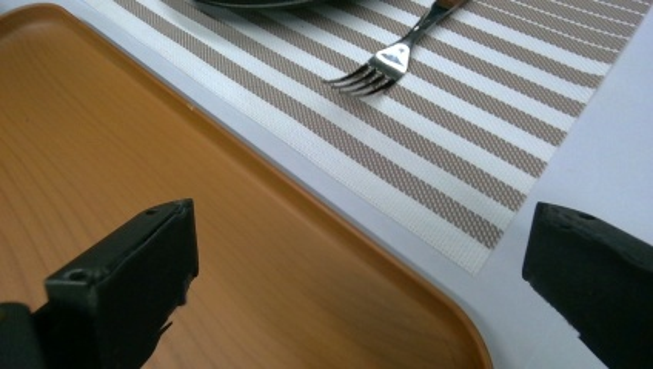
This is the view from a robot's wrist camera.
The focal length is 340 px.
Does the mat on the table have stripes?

Yes, it does.

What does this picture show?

It shows a robot gripper's view of a table setting with a wood-look tray, a striped placemat and a fork.

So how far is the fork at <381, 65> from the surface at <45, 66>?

roughly 23.0 cm

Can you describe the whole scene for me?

A brown tray with a wood-grain look sits on a white surface beside a striped placemat. A metal fork rests on the placemat, with the edge of a dark object near it at the top of the view. Two black gripper fingers reach in from the left and right sides.

